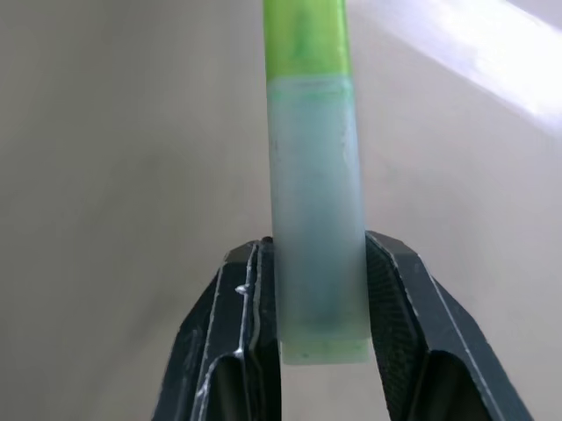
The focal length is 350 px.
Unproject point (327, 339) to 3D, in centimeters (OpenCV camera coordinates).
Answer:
(1.2, 3.1, 8.3)

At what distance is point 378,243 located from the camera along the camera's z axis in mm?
80

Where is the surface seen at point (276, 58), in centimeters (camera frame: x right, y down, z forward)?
(0.0, -3.9, 8.8)

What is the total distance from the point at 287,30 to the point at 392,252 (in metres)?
0.060

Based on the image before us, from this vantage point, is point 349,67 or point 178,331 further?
point 349,67

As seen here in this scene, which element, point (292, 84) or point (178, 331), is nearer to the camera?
point (178, 331)

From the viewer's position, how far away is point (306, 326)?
0.083m

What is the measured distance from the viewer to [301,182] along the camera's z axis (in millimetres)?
85

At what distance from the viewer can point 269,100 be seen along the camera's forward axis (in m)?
0.090

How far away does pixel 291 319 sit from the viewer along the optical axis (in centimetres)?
8.3

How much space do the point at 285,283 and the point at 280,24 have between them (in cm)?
6.5

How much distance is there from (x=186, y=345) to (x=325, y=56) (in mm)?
73

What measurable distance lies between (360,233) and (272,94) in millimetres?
42

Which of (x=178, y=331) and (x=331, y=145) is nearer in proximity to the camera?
(x=178, y=331)

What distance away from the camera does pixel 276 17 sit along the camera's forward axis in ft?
0.288

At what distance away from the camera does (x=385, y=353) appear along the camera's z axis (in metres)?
0.072

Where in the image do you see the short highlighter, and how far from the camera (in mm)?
(313,184), 85 mm

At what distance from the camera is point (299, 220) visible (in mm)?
84
